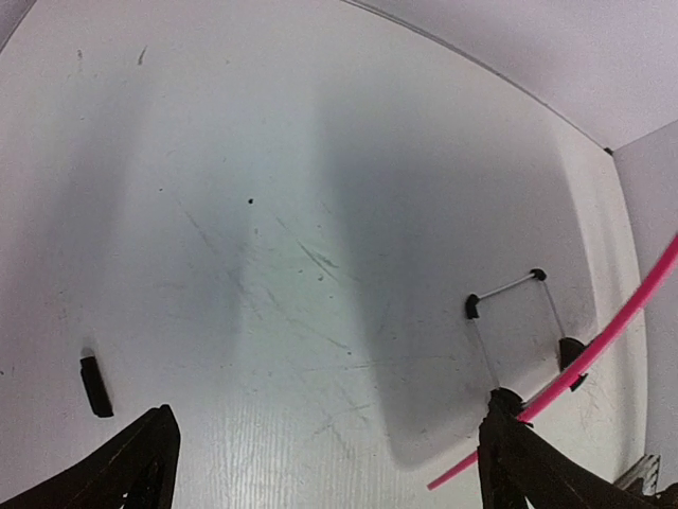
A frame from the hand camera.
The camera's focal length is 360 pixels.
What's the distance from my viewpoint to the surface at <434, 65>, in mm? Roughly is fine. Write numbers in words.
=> Four hundred thirty-nine millimetres
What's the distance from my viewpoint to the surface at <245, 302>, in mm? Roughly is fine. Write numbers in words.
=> Two hundred sixty millimetres
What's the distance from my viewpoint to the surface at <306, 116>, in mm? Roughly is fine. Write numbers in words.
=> Three hundred twenty-five millimetres
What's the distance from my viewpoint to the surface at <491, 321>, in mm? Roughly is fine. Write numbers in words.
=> Three hundred fifty-seven millimetres
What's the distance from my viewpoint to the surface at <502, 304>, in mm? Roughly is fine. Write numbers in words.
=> Three hundred seventy-one millimetres
